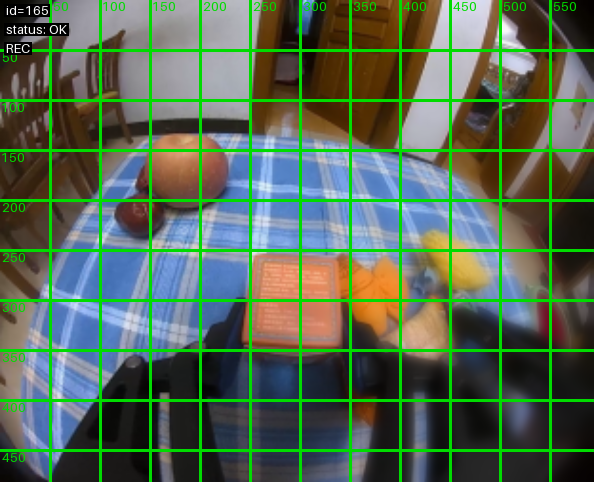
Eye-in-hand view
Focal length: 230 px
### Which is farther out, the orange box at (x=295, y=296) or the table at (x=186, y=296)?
the table

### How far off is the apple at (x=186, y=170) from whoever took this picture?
15.6 centimeters

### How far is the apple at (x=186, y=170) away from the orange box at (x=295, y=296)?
12.9 centimeters

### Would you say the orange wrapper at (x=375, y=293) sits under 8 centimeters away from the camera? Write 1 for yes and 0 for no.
0

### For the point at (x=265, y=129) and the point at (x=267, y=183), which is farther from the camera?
the point at (x=265, y=129)

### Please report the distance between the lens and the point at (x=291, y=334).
9.3 centimeters

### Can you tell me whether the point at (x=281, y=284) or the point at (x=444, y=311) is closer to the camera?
the point at (x=281, y=284)

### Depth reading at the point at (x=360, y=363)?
7.1 centimeters

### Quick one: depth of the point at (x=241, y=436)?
9.4 centimeters

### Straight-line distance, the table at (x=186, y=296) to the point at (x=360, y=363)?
12.2 centimeters

